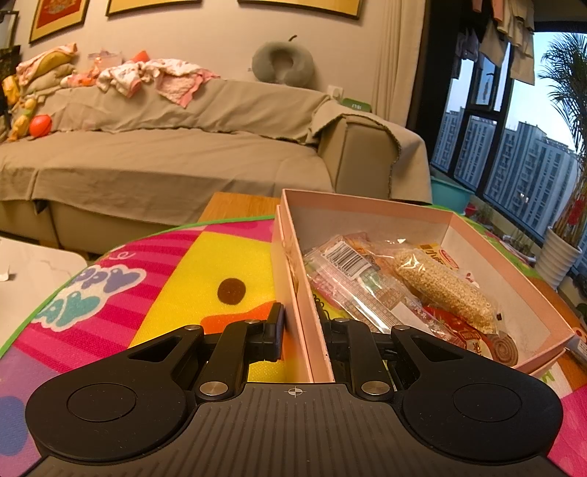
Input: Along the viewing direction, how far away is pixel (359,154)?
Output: The depth is 73.6cm.
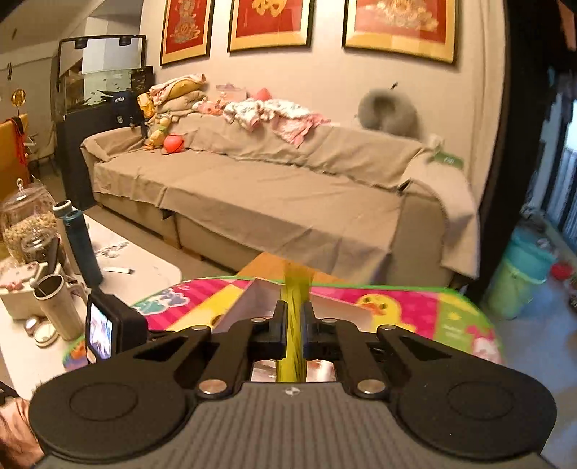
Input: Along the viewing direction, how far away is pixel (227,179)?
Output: The depth is 130.0cm.
